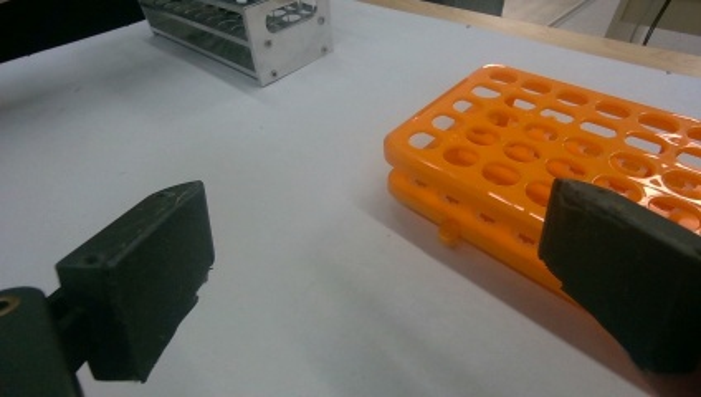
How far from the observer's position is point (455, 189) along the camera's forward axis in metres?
0.180

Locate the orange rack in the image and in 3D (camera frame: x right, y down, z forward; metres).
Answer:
(561, 141), at (0.112, -0.030, 0.190)

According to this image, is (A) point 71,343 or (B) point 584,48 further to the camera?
(B) point 584,48

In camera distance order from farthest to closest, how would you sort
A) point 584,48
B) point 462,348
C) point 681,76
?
point 584,48
point 681,76
point 462,348

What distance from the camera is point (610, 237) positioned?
0.070m

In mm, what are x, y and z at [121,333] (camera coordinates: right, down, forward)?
(-39, 23, 61)

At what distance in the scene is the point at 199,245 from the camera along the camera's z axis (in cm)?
8.1

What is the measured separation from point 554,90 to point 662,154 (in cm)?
7.1

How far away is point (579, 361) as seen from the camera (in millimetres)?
159

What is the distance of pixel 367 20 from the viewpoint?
1.513 ft

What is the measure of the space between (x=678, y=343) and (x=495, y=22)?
0.513 meters

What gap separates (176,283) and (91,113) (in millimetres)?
355

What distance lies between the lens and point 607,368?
0.513 feet

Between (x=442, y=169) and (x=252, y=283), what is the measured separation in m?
0.119

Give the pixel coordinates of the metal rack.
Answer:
(248, 25)

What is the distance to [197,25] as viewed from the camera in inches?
14.77

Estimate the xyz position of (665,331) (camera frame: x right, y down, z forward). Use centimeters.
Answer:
(5.5, 2.3, 6.3)

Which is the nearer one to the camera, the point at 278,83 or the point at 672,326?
the point at 672,326

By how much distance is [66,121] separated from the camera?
334 millimetres
